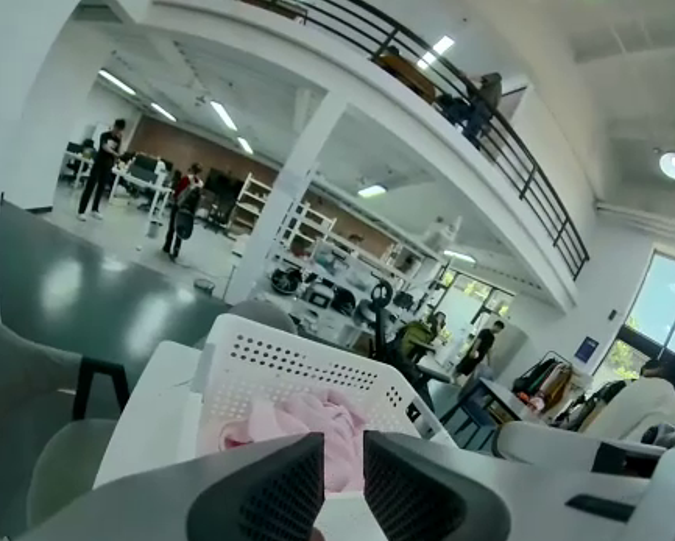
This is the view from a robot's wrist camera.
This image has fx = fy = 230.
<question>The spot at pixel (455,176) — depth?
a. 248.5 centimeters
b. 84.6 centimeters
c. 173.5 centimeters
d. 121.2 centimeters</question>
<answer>a</answer>
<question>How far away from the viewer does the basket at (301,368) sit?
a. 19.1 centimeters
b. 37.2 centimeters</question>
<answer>b</answer>
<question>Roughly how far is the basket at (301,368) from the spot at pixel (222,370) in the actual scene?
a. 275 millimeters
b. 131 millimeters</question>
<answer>b</answer>
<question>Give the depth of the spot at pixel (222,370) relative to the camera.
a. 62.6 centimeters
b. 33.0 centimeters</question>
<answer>b</answer>
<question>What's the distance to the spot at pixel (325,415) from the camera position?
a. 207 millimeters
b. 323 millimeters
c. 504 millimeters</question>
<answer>b</answer>
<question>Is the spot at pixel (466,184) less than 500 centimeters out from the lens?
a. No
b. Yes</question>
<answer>b</answer>
